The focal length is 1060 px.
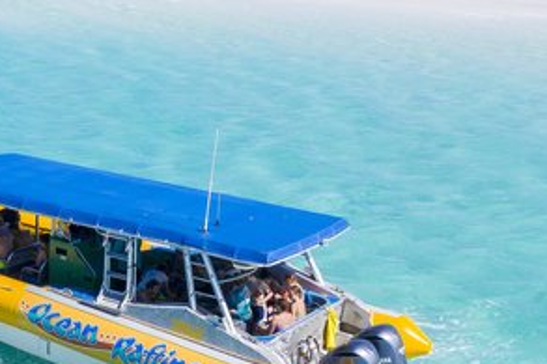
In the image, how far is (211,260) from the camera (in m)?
10.4

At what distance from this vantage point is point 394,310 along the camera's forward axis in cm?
1296

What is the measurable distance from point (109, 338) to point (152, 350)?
494 mm

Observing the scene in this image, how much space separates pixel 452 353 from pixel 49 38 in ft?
68.2

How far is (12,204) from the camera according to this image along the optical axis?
10982 millimetres

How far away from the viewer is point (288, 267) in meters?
10.9

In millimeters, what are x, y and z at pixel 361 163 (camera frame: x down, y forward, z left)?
(-331, 18860, -1512)

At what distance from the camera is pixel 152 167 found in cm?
1796

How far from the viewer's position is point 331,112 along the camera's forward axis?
73.2 feet

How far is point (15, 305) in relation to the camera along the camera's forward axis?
10716mm

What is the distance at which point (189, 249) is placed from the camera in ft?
32.9

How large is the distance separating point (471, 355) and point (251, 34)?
2073cm

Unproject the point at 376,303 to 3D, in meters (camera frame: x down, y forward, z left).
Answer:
(1.47, 13.19, -1.23)

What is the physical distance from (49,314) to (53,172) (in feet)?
6.59

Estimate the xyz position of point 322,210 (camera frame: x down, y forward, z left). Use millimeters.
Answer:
(421, 16240, -718)

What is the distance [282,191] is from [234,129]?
3910 mm

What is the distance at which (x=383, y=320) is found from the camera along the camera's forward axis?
10851 mm
